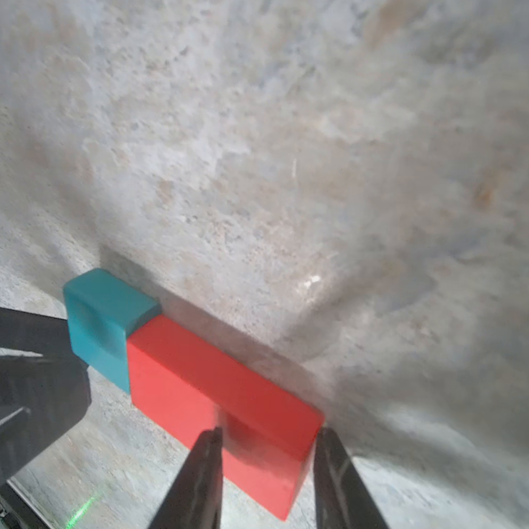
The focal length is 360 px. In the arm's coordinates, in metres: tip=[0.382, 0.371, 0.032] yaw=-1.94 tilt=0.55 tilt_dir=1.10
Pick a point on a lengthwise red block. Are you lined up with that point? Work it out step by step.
Lengthwise red block: pixel (197, 390)
Going straight down, the gripper lands at: (269, 441)
Error right in the image ≈ -0.020 m
Error up in the image ≈ 0.010 m
Image right, in the arm's axes = (cos(yaw), sin(yaw)) = (cos(-1.94), sin(-1.94)) = (-0.361, -0.933)
Image up, in the arm's axes = (-sin(yaw), cos(yaw)) = (0.933, -0.361)
Move = error right · image right + error up · image up = -0.020 · (-0.361, -0.933) + 0.010 · (0.933, -0.361) = (0.017, 0.015) m
Target = tip + move = (0.382, 0.371) + (0.017, 0.015) = (0.399, 0.386) m
Length of the move = √(0.017² + 0.015²) = 0.023 m
Lined up (within 0.02 m)? 0.023 ≥ 0.02, so no
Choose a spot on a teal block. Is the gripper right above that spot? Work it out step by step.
Teal block: pixel (109, 308)
Going straight down, the gripper lands at: (269, 441)
Error right in the image ≈ -0.057 m
Error up in the image ≈ 0.020 m
Image right, in the arm's axes = (cos(yaw), sin(yaw)) = (cos(-1.94), sin(-1.94)) = (-0.361, -0.933)
Image up, in the arm's axes = (-sin(yaw), cos(yaw)) = (0.933, -0.361)
Move = error right · image right + error up · image up = -0.057 · (-0.361, -0.933) + 0.020 · (0.933, -0.361) = (0.039, 0.046) m
Target = tip + move = (0.382, 0.371) + (0.039, 0.046) = (0.421, 0.417) m
Length of the move = √(0.039² + 0.046²) = 0.060 m
Lined up (within 0.02 m)? 0.060 ≥ 0.02, so no
